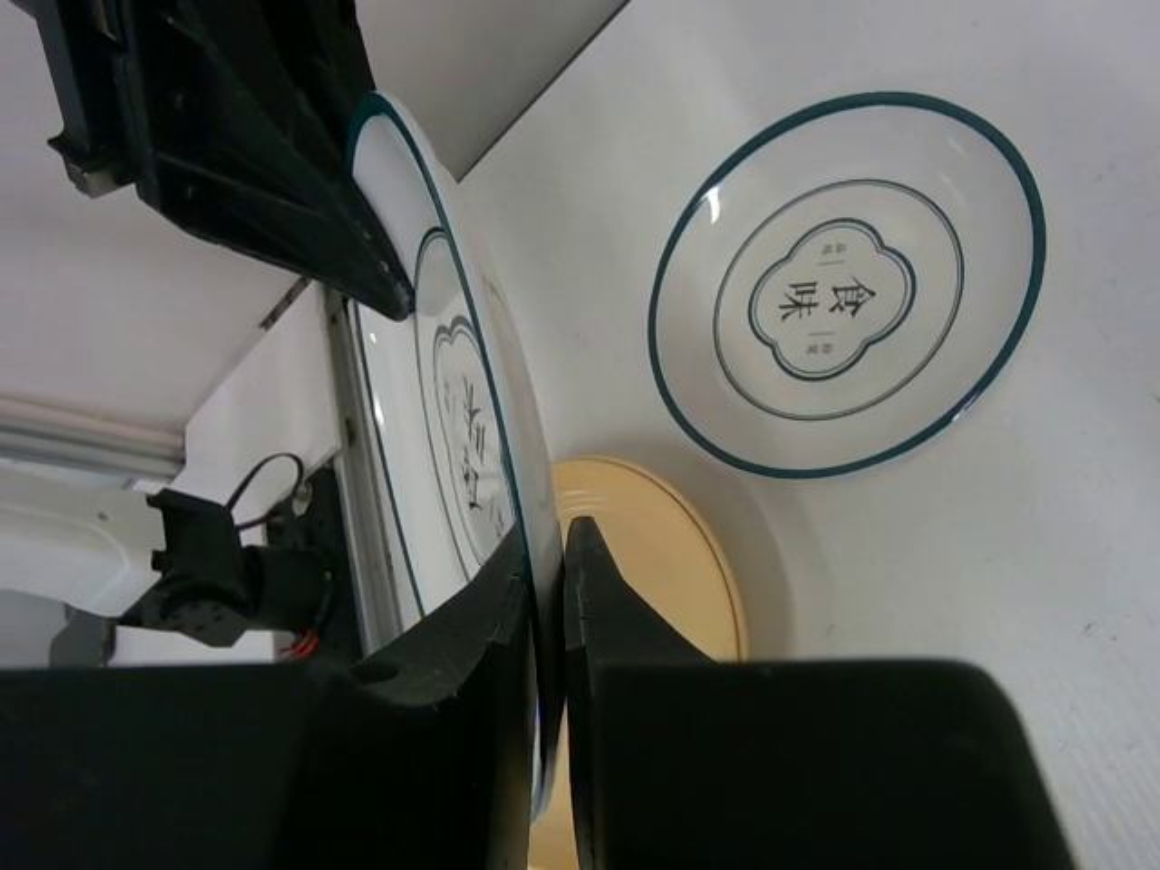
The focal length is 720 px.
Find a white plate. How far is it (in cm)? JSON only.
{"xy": [852, 270], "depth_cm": 32.0}
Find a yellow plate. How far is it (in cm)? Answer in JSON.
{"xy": [662, 544], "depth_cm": 35.1}
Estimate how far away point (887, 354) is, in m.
0.302
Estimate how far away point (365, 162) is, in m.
0.196
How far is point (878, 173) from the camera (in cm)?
32.2
